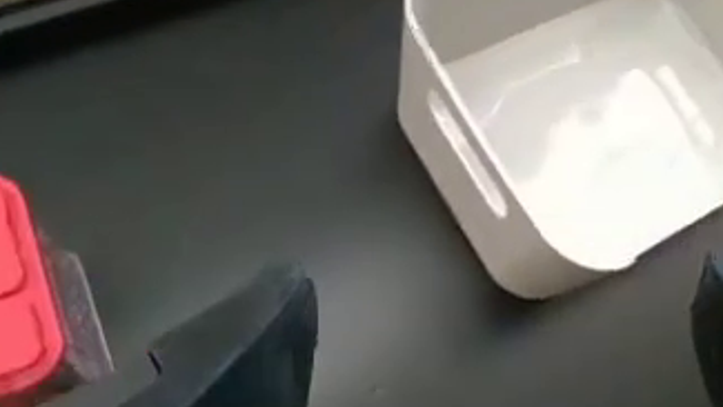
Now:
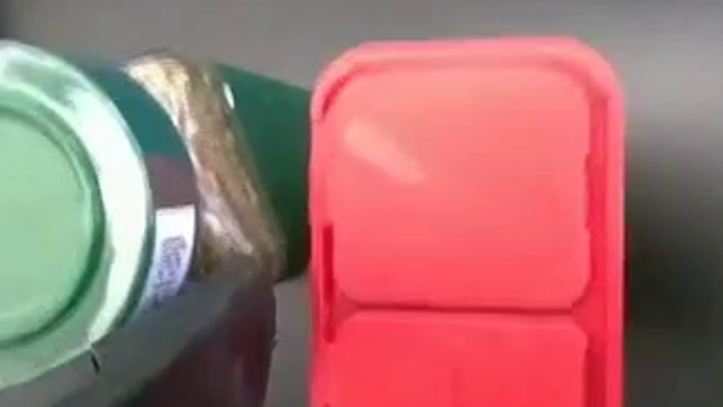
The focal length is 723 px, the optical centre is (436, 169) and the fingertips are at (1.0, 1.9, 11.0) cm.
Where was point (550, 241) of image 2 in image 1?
out of view
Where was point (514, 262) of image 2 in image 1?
out of view
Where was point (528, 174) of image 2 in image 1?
out of view
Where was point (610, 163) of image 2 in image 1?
[16, 222]
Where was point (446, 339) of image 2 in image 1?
out of view
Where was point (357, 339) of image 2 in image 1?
out of view
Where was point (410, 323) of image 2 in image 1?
out of view
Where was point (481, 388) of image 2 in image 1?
out of view
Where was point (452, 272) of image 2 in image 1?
out of view
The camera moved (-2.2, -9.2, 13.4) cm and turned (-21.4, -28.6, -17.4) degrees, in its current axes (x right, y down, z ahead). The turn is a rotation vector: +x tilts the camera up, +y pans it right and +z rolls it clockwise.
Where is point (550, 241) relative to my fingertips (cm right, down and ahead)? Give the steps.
In image 1: out of view, so can't triangulate
Estimated depth ≈ 9.5 cm
Right of the camera = (x − centre x) × depth ÷ focal length = (550 − 436) × 9.5 ÷ 723 = 1.5 cm
Down from the camera = (y − centre y) × depth ÷ focal length = (241 − 169) × 9.5 ÷ 723 = 0.9 cm
From the fingertips = (right, down, depth) − fingertips = (1.5, 0.9, 9.5) − (1.0, 1.9, 11.0) = (0.5, -1.0, -1.5) cm
Between the fingers? maybe
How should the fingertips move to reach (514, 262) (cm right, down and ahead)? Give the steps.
In image 1: out of view, so can't triangulate
Estimated depth ≈ 9.5 cm
Right of the camera = (x − centre x) × depth ÷ focal length = (514 − 436) × 9.5 ÷ 723 = 1.0 cm
Down from the camera = (y − centre y) × depth ÷ focal length = (262 − 169) × 9.5 ÷ 723 = 1.2 cm
From the fingertips = (right, down, depth) − fingertips = (1.0, 1.2, 9.5) − (1.0, 1.9, 11.0) = (0.0, -0.7, -1.5) cm
Between the fingers? maybe
